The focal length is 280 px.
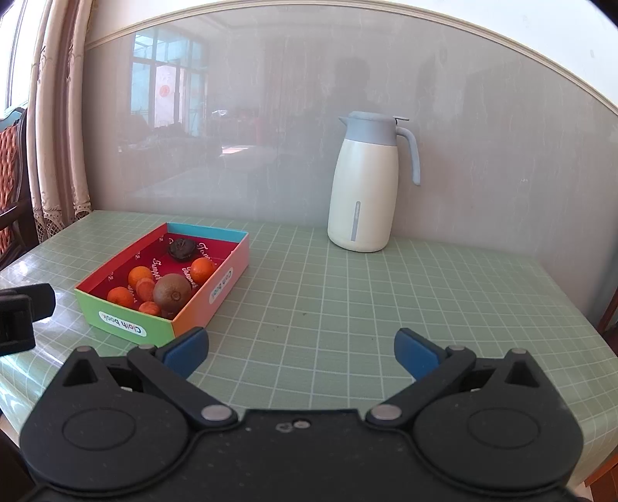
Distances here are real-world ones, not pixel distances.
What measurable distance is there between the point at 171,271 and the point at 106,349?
0.617ft

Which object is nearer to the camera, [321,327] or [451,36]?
[321,327]

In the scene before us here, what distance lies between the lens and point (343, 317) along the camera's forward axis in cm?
37.2

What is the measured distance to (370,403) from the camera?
25.3cm

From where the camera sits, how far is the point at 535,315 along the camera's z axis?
37.6 cm

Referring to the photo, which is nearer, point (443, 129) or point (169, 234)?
point (169, 234)

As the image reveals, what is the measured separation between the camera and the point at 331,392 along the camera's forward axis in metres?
0.27

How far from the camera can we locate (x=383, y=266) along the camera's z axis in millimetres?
501

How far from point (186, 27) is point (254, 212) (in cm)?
51.9

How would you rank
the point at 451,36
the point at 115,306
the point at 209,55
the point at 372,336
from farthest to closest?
the point at 209,55 > the point at 451,36 > the point at 372,336 > the point at 115,306

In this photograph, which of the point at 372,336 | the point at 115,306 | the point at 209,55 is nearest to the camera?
the point at 115,306

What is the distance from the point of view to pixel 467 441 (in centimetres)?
4.2

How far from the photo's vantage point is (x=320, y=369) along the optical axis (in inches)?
11.50

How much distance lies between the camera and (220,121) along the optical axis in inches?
23.02

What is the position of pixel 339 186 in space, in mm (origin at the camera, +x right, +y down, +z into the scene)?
(68, -139, 514)

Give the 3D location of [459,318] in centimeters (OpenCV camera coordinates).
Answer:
(23.1, 8.4, 37.5)

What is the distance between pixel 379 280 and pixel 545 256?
0.58m

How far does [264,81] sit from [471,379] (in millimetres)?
644

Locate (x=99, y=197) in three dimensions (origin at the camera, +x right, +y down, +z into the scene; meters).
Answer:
(-0.619, -0.199, 0.705)

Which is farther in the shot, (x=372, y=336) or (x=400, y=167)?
(x=400, y=167)

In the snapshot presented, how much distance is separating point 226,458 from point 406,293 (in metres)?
0.43

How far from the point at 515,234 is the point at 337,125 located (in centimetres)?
52.4

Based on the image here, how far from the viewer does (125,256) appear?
371mm
